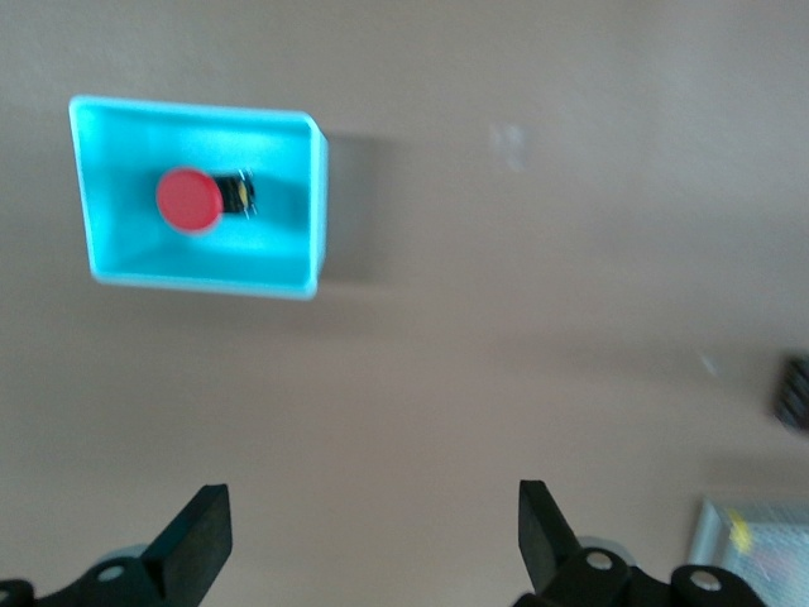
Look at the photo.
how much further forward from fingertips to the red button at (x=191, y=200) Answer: 0.128 m.
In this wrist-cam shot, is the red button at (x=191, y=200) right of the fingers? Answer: No
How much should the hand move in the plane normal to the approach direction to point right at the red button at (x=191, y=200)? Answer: Left 0.115 m, then up 0.114 m.
